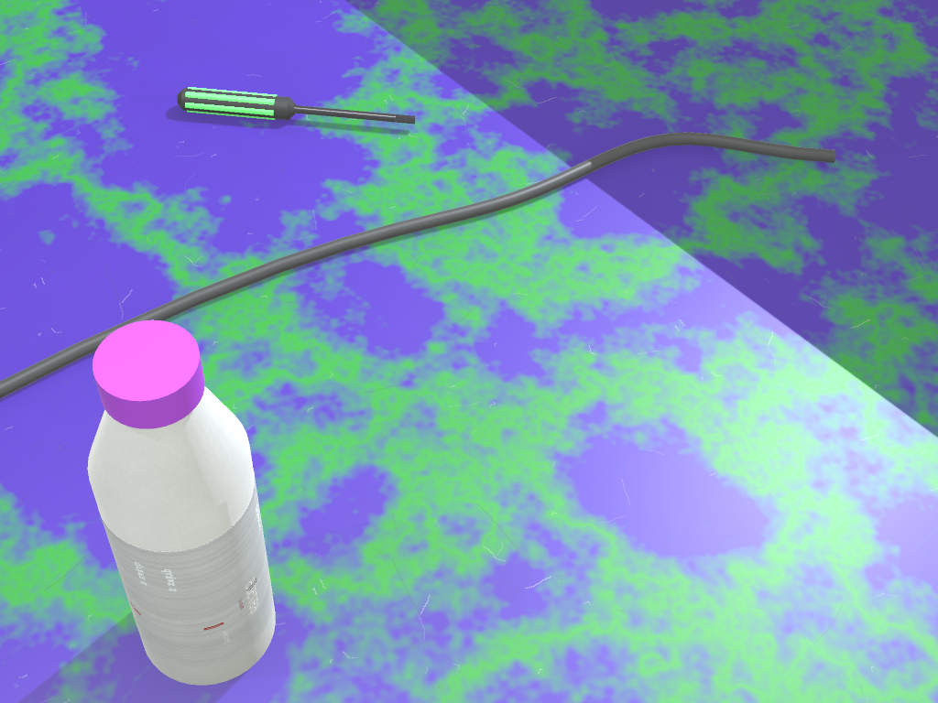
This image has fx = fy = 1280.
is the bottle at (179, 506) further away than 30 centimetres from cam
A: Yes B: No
A
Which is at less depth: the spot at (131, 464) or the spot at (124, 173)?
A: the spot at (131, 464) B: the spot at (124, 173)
A
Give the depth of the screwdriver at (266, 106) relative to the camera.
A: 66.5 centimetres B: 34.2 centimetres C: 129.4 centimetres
A
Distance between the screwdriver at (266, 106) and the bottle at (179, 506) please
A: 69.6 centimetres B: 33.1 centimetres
B
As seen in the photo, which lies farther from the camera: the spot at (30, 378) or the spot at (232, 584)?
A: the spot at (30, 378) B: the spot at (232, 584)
A
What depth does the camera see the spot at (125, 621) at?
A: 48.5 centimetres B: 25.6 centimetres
A
